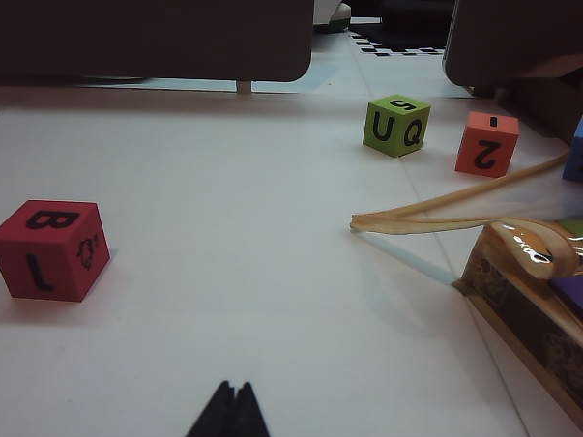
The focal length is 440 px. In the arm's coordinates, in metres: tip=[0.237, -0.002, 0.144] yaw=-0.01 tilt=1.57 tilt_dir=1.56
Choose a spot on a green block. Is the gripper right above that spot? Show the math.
Green block: pixel (396, 118)
Where the gripper would land: below the picture
Gap right in the picture ≈ 0.132 m
Gap up in the picture ≈ 0.421 m
Picture right, in the arm's axes = (cos(yaw), sin(yaw)) = (cos(-0.01), sin(-0.01)) = (1.000, -0.010)
Picture up, in the arm's axes = (-sin(yaw), cos(yaw)) = (0.010, 1.000)
Move = gap right × picture right + gap up × picture up = 0.132 × (1.000, -0.010) + 0.421 × (0.010, 1.000) = (0.136, 0.420) m
New position = tip + move = (0.237, -0.002) + (0.136, 0.420) = (0.373, 0.418) m
Distance to move = √(0.136² + 0.420²) = 0.441 m
Lined up (within 0.02 m)? 0.441 ≥ 0.02, so no
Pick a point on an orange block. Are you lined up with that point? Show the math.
Orange block: pixel (491, 134)
Where the gripper would land: below the picture
Gap right in the picture ≈ 0.221 m
Gap up in the picture ≈ 0.382 m
Picture right, in the arm's axes = (cos(yaw), sin(yaw)) = (cos(-0.01), sin(-0.01)) = (1.000, -0.010)
Picture up, in the arm's axes = (-sin(yaw), cos(yaw)) = (0.010, 1.000)
Move = gap right × picture right + gap up × picture up = 0.221 × (1.000, -0.010) + 0.382 × (0.010, 1.000) = (0.225, 0.380) m
New position = tip + move = (0.237, -0.002) + (0.225, 0.380) = (0.462, 0.378) m
Distance to move = √(0.225² + 0.380²) = 0.442 m
Lined up (within 0.02 m)? 0.442 ≥ 0.02, so no
